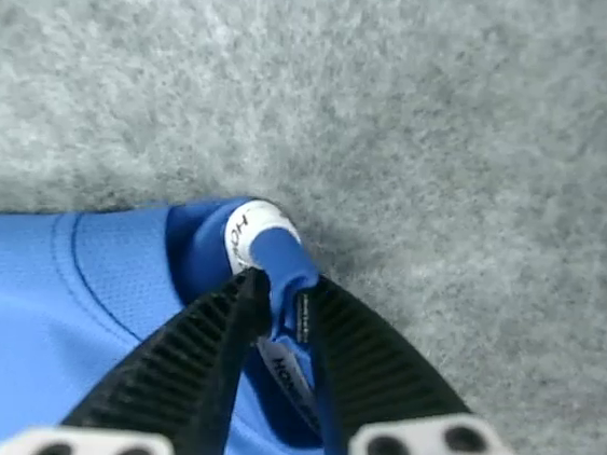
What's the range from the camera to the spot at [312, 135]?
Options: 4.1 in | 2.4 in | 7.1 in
4.1 in
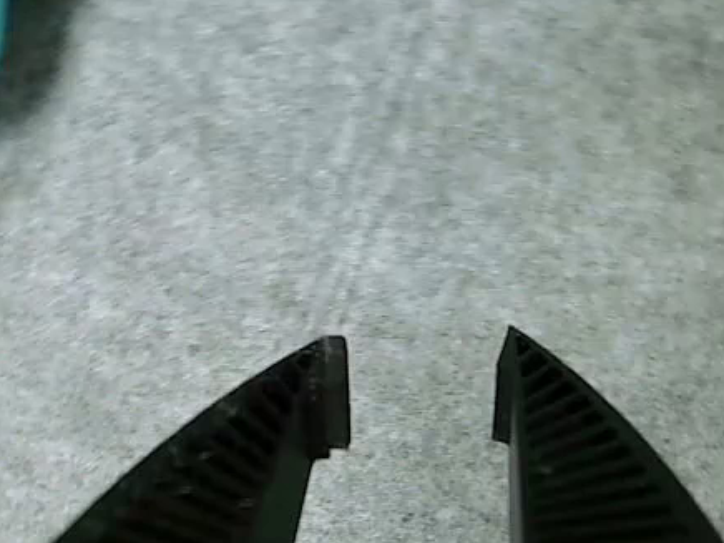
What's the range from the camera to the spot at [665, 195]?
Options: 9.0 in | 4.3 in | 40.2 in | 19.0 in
9.0 in
